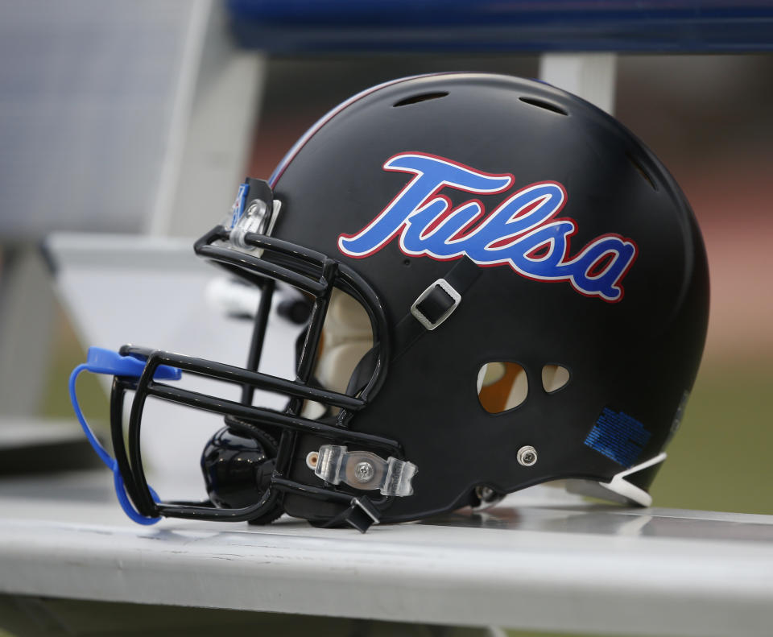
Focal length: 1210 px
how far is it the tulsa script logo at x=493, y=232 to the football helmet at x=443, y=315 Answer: 0.06 meters.
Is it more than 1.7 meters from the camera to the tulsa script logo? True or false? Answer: False.
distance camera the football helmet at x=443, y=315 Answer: 0.71 meters.
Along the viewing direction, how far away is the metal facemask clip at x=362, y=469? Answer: 0.70 meters.
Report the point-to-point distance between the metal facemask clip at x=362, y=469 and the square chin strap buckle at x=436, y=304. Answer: 0.11 meters.
